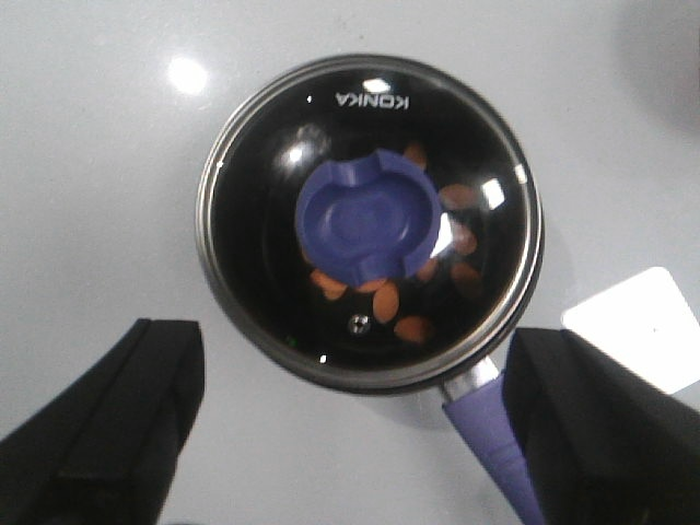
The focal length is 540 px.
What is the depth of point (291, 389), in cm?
36.0
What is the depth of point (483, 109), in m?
0.269
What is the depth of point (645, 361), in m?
0.342
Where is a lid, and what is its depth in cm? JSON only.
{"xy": [370, 216], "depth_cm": 22.9}
